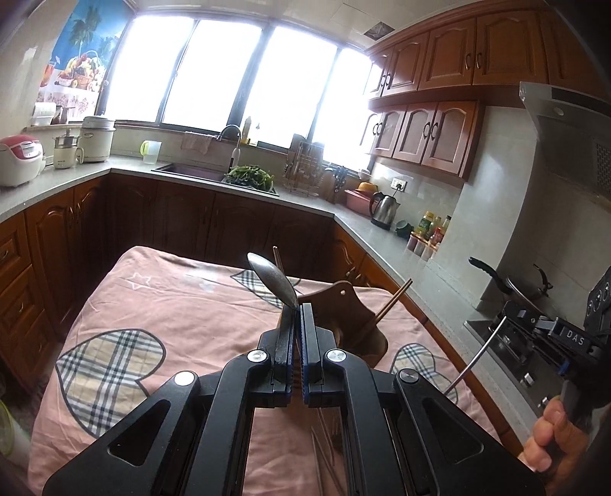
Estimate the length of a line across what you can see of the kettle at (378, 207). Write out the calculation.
Real size ≈ 19.4 cm
Edges: (369, 204), (395, 215)
Apparent size = √((395 - 369)² + (215 - 204)²) = 28 px
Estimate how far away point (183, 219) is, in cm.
126.5
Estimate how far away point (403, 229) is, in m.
1.410
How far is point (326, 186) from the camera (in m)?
1.748
